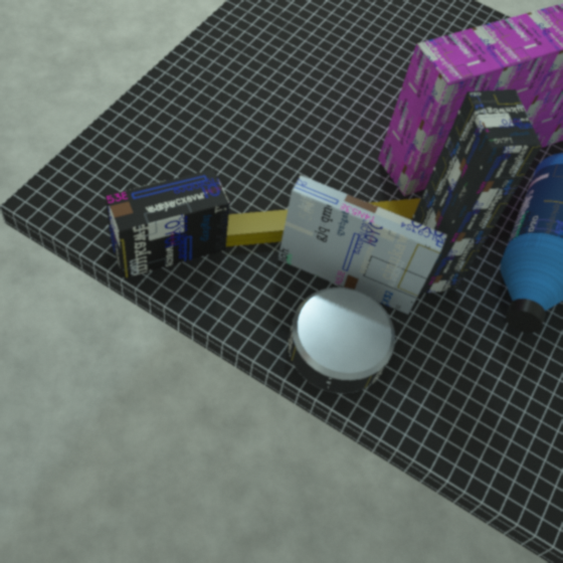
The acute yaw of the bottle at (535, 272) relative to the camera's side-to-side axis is 65°.
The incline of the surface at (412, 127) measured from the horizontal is 90°.
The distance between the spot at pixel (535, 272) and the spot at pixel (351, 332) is 16.7 cm.
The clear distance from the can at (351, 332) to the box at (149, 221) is 9.3 cm.
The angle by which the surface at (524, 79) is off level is 90°.
